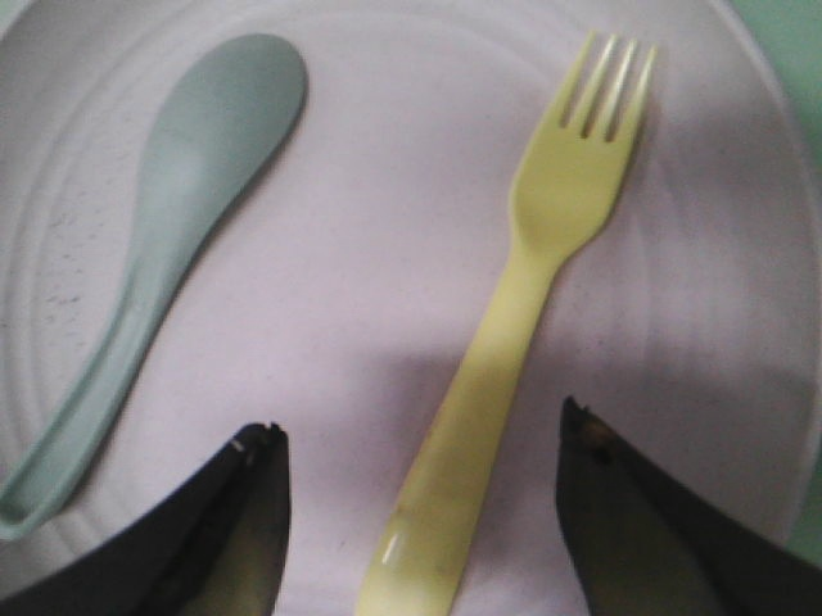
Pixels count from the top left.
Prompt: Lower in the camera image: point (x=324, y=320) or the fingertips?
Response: The fingertips

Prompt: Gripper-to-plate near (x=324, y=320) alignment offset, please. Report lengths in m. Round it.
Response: 0.03 to the left and 0.00 up

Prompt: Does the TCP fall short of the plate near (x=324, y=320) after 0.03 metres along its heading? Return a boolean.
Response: True

